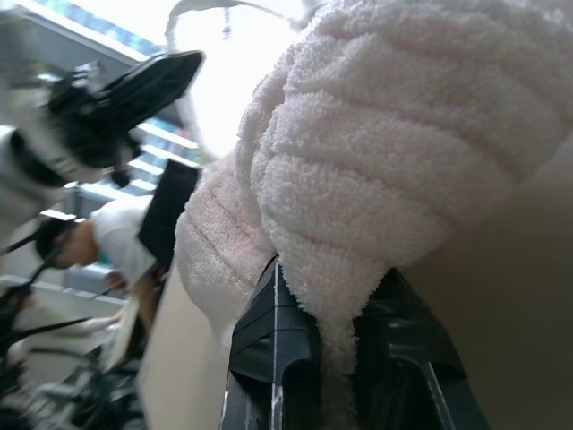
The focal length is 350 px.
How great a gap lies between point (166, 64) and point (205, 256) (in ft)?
0.53

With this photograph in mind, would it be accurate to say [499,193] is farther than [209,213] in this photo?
No

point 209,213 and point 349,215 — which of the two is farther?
point 209,213

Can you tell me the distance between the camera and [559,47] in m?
0.06

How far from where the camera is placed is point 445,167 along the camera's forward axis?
0.187ft

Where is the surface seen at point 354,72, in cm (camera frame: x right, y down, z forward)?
(1.2, -2.5, 6.0)

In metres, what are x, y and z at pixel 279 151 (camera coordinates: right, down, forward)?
(-0.001, -0.012, 0.068)

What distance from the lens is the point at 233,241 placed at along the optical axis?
0.11 m

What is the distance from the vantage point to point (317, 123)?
0.06 metres

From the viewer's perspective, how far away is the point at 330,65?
64mm

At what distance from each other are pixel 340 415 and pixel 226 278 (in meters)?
0.05

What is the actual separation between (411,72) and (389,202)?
0.02m

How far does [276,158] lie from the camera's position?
0.07m

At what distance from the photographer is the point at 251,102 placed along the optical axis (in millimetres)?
97

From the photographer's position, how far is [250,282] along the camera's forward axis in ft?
0.32

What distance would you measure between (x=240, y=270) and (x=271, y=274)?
0.04 m

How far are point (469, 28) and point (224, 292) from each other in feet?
0.28

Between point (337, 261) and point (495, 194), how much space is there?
31mm

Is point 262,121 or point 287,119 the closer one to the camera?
point 287,119

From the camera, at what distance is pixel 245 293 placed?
9.8 cm

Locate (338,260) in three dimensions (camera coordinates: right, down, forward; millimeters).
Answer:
(9, 7, 59)
